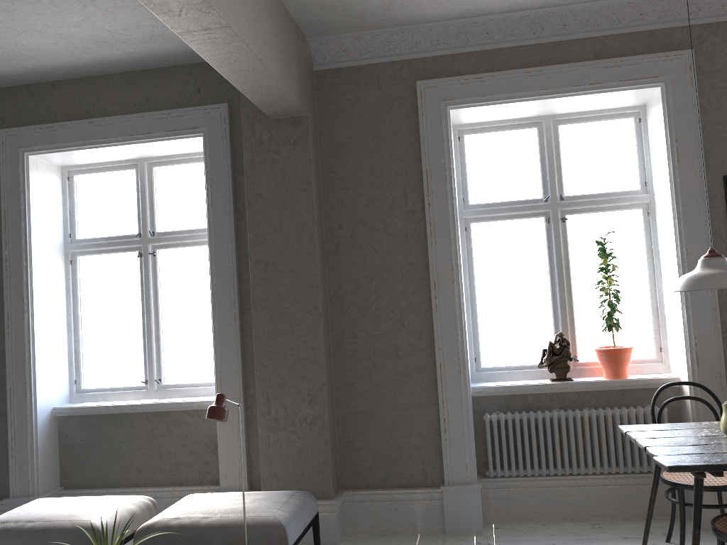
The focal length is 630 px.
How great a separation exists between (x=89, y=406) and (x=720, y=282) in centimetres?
422

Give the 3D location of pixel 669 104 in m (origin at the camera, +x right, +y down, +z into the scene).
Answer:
(1.77, -1.06, 3.98)

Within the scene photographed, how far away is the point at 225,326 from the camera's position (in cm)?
431

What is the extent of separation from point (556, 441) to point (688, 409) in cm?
83

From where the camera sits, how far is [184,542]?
3.16 meters

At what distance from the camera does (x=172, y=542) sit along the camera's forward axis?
3172 millimetres

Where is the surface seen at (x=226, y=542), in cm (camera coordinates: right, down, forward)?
(-82, 135, 313)

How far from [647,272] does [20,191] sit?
178 inches

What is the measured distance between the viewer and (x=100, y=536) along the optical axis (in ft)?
10.6

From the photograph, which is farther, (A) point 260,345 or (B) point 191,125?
(B) point 191,125

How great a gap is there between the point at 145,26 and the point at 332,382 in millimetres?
2540

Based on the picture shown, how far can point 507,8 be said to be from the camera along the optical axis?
3956mm

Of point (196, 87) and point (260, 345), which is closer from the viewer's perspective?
point (260, 345)

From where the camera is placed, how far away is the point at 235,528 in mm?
3142

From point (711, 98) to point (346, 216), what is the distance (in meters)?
2.45

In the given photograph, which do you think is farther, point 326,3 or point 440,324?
point 440,324

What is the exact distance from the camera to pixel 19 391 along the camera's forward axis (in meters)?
4.50

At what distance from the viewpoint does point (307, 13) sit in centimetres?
385

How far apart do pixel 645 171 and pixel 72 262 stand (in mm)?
4357

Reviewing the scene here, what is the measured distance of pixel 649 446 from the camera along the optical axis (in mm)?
2999

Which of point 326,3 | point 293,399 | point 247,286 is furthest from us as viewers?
point 247,286

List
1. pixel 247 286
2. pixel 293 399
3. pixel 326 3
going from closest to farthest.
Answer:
pixel 326 3 < pixel 293 399 < pixel 247 286

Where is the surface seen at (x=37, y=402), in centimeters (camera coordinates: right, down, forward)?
(-253, 93, 451)
